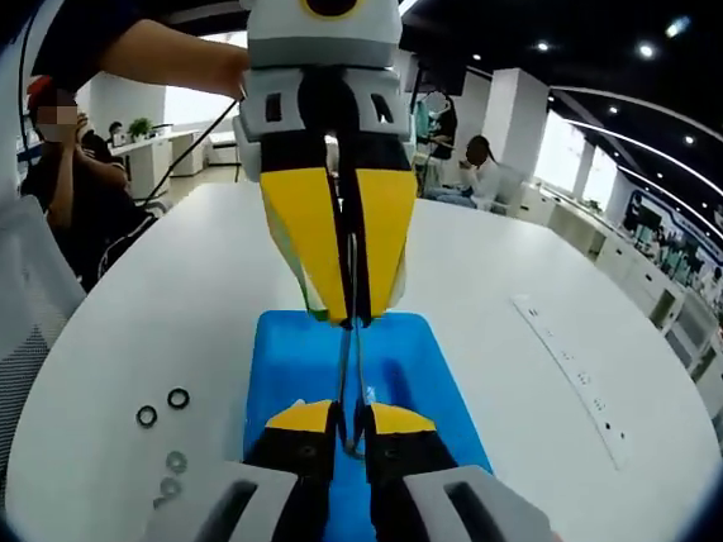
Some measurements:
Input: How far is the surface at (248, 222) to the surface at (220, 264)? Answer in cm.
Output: 13.7
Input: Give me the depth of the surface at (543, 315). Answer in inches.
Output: 13.0
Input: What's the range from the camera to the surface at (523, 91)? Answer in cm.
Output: 270.3
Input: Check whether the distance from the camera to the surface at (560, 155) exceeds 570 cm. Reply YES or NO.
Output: NO
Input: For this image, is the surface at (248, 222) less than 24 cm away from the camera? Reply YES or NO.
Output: NO
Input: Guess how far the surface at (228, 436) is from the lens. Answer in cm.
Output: 13.8
